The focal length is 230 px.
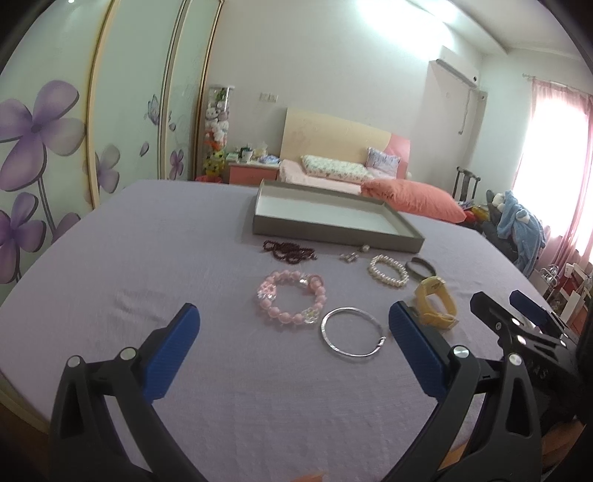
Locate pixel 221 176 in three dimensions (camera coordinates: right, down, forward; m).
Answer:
(-0.726, -0.641, 2.085)

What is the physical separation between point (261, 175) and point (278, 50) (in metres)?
1.36

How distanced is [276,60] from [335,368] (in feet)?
8.14

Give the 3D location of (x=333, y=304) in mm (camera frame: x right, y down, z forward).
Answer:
(45, 74, 260)

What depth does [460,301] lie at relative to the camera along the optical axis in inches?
11.69

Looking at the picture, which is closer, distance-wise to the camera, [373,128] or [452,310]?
[452,310]

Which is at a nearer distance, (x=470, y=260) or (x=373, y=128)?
(x=470, y=260)

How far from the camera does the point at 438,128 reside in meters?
2.25

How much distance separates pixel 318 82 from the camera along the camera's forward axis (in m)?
1.90

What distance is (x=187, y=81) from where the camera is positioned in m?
1.36

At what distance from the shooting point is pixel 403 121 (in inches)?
86.30

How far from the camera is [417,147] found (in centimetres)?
237.0

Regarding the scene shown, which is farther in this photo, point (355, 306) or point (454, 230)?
point (454, 230)

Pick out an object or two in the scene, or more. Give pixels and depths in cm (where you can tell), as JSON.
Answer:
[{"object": "dark grey cuff bangle", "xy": [421, 266]}, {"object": "white pearl bracelet", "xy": [388, 271]}, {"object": "yellow rubber-strap watch", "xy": [436, 302]}, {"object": "dark red bead strand", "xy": [289, 251]}, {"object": "shallow grey cardboard tray", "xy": [334, 232], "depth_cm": 37.1}, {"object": "thin silver bangle", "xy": [352, 332]}]

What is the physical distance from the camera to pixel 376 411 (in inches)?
5.81

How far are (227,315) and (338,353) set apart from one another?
11.8cm

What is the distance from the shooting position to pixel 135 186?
46.2 centimetres

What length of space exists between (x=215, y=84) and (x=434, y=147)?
8.831 ft
